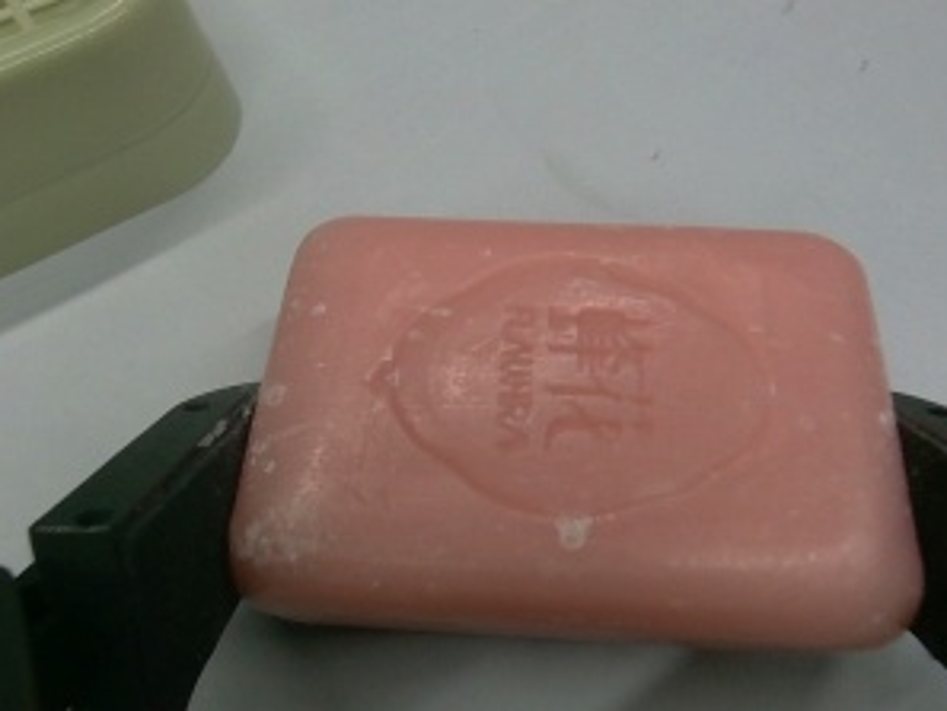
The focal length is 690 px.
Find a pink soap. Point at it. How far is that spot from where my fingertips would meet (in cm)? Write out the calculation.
Where the fingertips would meet: pixel (543, 429), depth ≈ 11.4 cm
Pink soap: pixel (575, 435), depth ≈ 7.3 cm
Forward = object depth - fingertip depth = 7.3 - 11.4 = -4.1 cm
Right of the fingertips ≈ 0.0 cm
Down from the fingertips ≈ -0.2 cm
Total distance = √(forward² + right² + down²) = √((-4.1)² + 0.0² + (-0.2)²) = 4.1 cm
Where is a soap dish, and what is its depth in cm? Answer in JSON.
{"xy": [17, 119], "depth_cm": 10.7}
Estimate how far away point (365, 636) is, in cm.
9.6
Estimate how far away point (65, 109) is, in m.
0.110
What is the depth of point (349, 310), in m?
0.081
